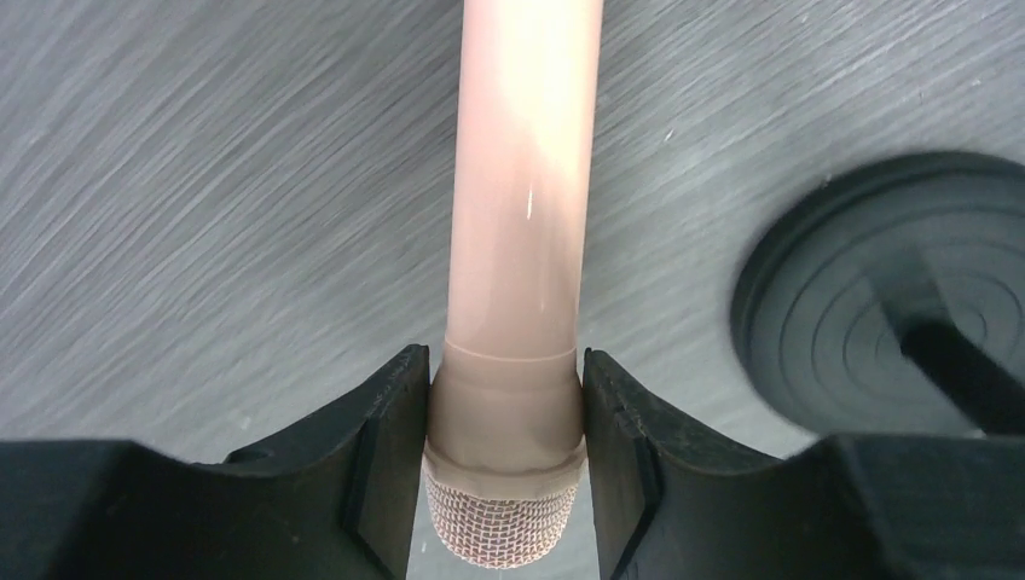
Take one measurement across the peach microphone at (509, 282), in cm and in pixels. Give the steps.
True size ~ 3.2 cm
Edges: (450, 280), (579, 285)
Apparent size = sqrt((579 - 450)**2 + (285 - 280)**2) = 129 px
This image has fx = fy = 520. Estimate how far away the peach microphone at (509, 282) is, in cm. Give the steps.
Distance from the camera = focal length * true size / apparent size = 520 * 3.2 / 129 = 12.9 cm
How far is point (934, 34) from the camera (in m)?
0.151
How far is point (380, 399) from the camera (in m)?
0.099
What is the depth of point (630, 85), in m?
0.168
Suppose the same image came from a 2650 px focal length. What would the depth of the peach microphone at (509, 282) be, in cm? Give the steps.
Distance from the camera = focal length * true size / apparent size = 2650 * 3.2 / 129 = 65.7 cm
